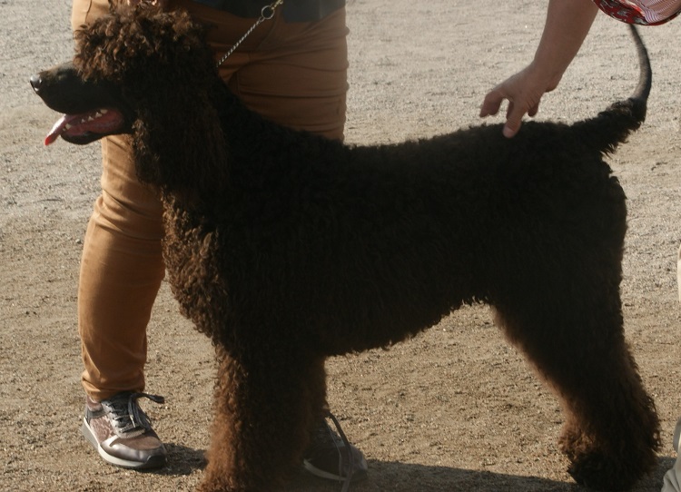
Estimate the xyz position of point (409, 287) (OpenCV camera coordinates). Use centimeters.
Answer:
(23, 14, 311)

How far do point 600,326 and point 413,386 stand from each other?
1.16m

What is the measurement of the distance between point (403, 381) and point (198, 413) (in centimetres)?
93

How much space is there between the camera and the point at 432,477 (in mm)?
3535

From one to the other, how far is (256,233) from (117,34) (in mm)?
737

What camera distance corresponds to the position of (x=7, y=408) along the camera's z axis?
4.02 meters

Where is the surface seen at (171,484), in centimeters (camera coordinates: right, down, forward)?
(-64, 90, 352)

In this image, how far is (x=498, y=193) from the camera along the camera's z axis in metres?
3.10

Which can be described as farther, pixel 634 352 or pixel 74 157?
pixel 74 157

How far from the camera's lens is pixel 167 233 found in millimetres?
3154

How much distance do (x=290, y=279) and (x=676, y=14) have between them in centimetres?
145

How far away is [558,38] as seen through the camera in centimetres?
307

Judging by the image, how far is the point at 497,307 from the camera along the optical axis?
11.0 feet

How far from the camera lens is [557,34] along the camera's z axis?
3.07 m

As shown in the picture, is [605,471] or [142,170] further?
[605,471]

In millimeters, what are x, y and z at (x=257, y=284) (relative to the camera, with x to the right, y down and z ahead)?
(-265, 123, 2994)

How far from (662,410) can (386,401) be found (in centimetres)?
116

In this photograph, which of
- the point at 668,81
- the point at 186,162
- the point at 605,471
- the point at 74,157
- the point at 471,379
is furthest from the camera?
the point at 668,81

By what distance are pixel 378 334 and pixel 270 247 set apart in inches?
19.5

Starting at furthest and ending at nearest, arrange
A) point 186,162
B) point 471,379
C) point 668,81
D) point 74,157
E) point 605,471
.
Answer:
point 668,81 > point 74,157 > point 471,379 > point 605,471 > point 186,162

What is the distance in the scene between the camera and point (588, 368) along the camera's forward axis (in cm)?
329

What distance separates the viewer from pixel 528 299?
3.23 metres
